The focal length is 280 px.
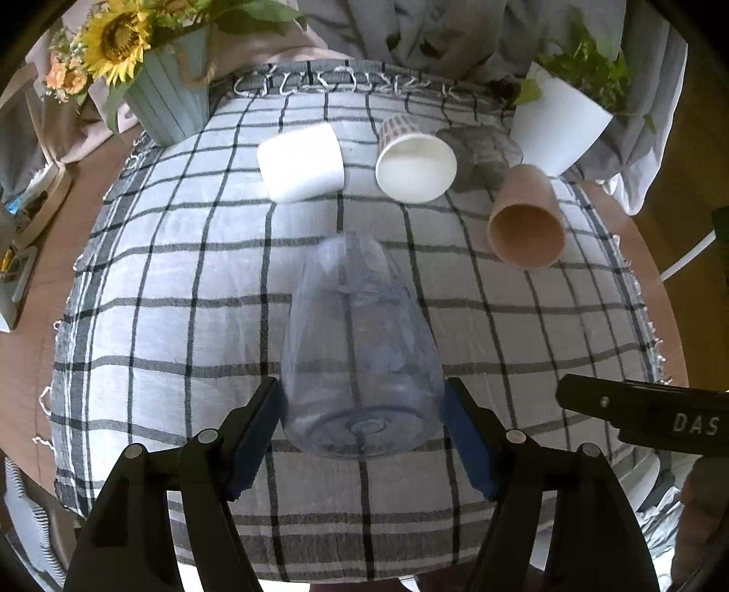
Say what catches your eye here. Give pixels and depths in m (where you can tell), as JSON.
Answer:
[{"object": "clear plastic cup", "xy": [360, 360]}, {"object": "checked cloth", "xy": [182, 273], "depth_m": 0.202}, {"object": "terracotta-coloured cup", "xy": [526, 219], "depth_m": 0.235}, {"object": "white cup", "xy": [301, 164], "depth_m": 0.197}, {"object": "grey-tinted glass", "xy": [481, 155]}, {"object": "patterned wall", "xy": [416, 164], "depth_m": 0.218}]

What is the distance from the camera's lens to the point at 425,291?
217 millimetres

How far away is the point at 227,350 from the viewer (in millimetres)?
183

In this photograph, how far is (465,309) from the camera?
214mm

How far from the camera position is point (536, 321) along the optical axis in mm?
217

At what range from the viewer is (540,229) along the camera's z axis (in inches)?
8.66

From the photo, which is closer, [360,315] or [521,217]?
[360,315]

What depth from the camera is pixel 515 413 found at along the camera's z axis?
0.597ft

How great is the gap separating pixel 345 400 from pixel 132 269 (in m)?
0.246

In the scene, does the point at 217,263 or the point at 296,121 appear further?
the point at 296,121

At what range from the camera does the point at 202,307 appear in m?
0.193

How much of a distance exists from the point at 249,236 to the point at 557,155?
42.5 centimetres

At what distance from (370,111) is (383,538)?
47.6 cm

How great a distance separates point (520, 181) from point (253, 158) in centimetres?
28.2

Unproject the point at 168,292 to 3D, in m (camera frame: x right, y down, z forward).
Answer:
(-0.162, -0.014, 0.195)

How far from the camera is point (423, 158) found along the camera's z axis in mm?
212

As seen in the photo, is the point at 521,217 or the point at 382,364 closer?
the point at 382,364

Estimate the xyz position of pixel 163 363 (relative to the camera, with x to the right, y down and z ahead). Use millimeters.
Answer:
(-151, 41, 172)
